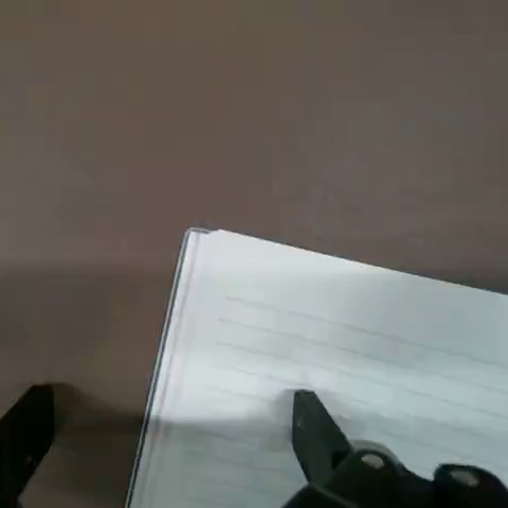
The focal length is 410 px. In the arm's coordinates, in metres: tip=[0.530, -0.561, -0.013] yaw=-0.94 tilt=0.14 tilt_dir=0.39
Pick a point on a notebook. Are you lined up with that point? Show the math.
Notebook: at (418, 362)
Going straight down, the gripper lands at: (175, 392)
Offset right in the picture ≈ 0.083 m
Offset up in the picture ≈ 0.015 m
Picture right, in the arm's axes = (cos(yaw), sin(yaw)) = (cos(-0.94), sin(-0.94)) = (0.590, -0.808)
Picture up, in the arm's axes = (-sin(yaw), cos(yaw)) = (0.808, 0.590)
Move = offset right · picture right + offset up · picture up = 0.083 · (0.590, -0.808) + 0.015 · (0.808, 0.590) = (0.061, -0.058) m
Target = tip + move = (0.530, -0.561) + (0.061, -0.058) = (0.591, -0.619) m
Distance to move = √(0.061² + (-0.058)²) = 0.084 m
Lined up (within 0.02 m)? 0.084 ≥ 0.02, so no
